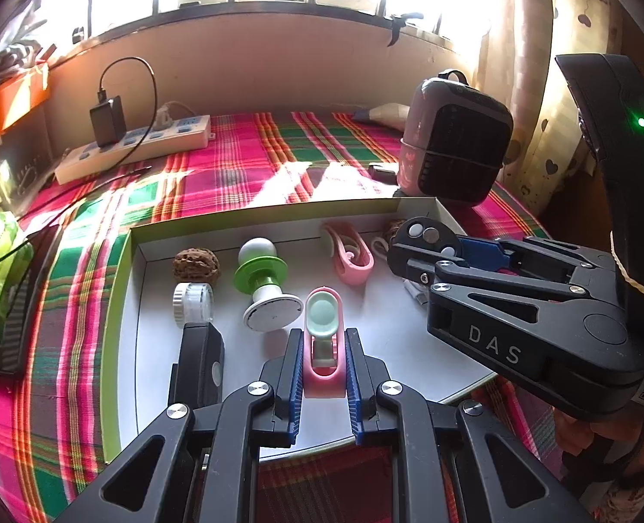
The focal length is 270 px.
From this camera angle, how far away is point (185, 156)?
11.11 inches

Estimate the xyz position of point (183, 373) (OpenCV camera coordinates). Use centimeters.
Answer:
(-6.3, 5.1, 10.2)

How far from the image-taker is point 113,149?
9.90 inches

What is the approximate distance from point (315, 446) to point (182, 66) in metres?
0.536

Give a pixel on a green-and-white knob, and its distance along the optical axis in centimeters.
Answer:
(262,278), 14.7 centimeters

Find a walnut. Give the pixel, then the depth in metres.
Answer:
[194,264], 0.143 metres

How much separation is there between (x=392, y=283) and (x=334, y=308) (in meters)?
0.084

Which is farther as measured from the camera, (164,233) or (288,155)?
(288,155)

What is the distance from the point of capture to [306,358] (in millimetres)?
101

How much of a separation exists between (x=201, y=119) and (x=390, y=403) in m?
0.393

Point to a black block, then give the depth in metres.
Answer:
[198, 364], 0.106 metres

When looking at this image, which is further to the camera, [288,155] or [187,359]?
[288,155]

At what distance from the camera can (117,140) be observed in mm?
261

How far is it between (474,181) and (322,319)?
0.228 m

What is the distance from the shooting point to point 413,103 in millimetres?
206

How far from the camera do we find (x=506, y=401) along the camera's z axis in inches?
5.19

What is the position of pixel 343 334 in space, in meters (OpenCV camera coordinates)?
(0.009, 0.031, 0.110)

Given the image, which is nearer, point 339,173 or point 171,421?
point 171,421

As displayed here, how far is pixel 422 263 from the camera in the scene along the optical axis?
0.429 ft

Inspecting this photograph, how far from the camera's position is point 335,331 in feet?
0.353

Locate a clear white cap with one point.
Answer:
(192, 305)

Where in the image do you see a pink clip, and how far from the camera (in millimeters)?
(350, 252), 178 millimeters
